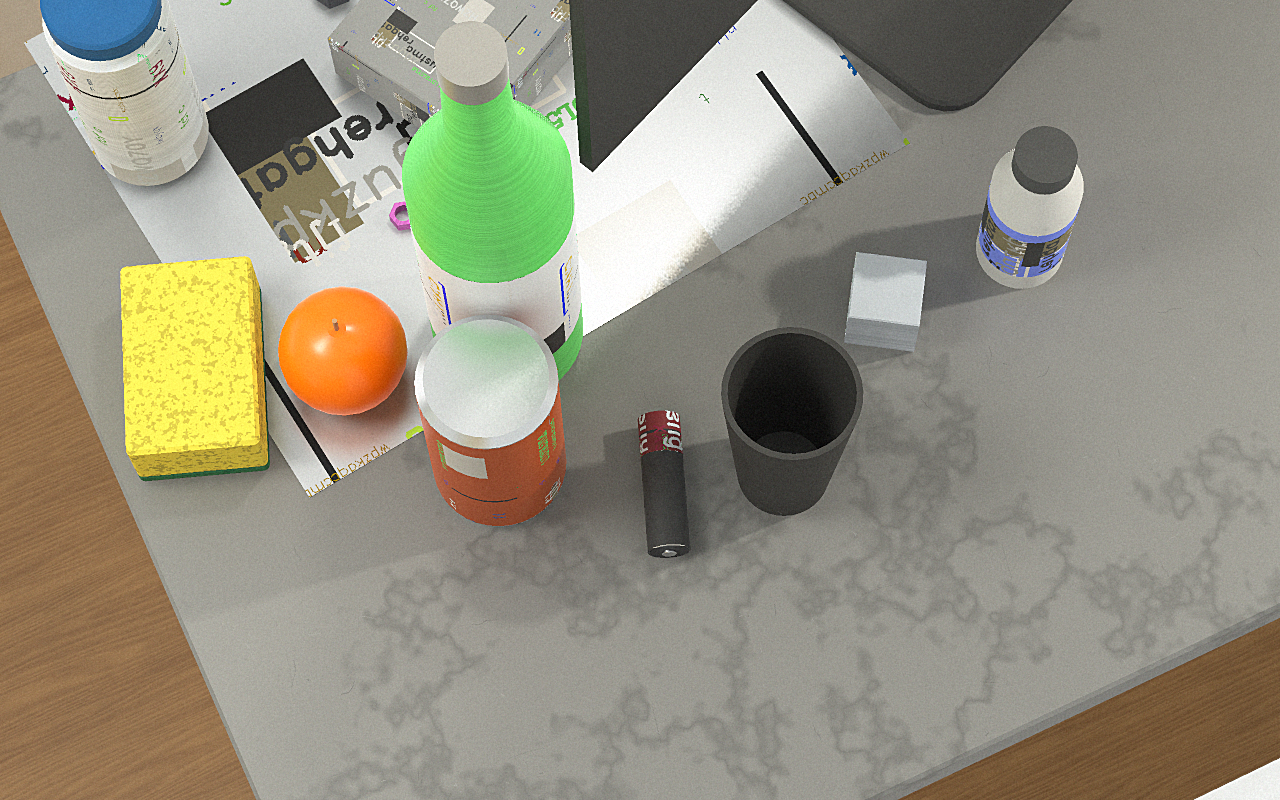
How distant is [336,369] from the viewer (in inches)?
55.42

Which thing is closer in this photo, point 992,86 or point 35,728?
point 992,86

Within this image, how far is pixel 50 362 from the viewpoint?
2.36m

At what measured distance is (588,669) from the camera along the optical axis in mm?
1410

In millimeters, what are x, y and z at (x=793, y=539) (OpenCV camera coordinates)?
(76, 69, 1432)

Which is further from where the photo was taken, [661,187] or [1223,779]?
[1223,779]

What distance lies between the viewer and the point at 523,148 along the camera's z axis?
4.121ft

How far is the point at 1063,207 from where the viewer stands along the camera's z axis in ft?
4.60

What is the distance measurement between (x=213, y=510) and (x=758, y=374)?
0.28m

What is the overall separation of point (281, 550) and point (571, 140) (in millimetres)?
263

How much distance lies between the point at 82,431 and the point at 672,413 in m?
1.02

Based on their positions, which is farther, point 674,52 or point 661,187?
point 661,187

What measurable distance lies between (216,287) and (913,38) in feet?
1.26

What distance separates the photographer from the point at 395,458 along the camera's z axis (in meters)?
1.45

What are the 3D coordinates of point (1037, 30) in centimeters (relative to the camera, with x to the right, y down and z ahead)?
(20.7, -19.3, 151.8)

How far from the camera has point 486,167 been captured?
1.25m

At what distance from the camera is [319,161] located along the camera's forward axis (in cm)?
150.6

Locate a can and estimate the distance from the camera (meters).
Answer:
(492, 419), 1.326 meters
